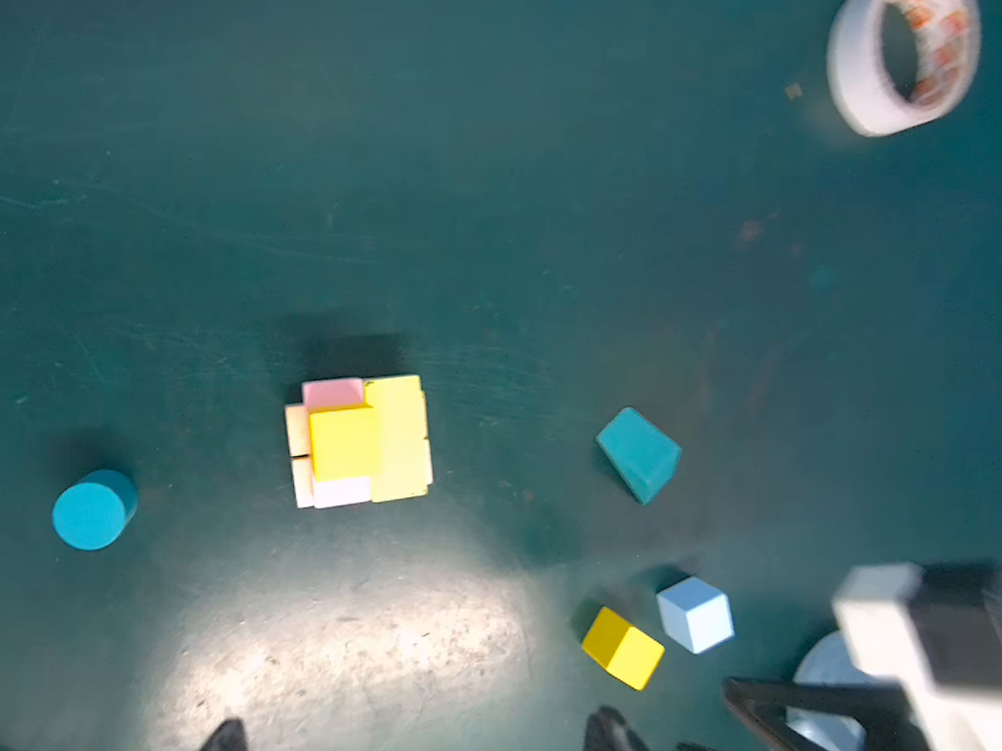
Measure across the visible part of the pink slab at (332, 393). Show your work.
True size ≈ 3.1 cm
Endpoints: (302, 397), (365, 390)
Apparent size = sqrt((365 - 302)^2 + (397 - 390)^2) = 63 px
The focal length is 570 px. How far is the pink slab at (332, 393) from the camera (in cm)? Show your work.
Depth = focal length * true size / apparent size = 570 * 3.1 / 63 = 28.0 cm
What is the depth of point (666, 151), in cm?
35.4
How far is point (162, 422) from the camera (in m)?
0.294
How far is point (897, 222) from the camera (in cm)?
40.7
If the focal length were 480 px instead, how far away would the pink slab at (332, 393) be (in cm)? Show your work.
Depth = focal length * true size / apparent size = 480 * 3.1 / 63 = 23.6 cm
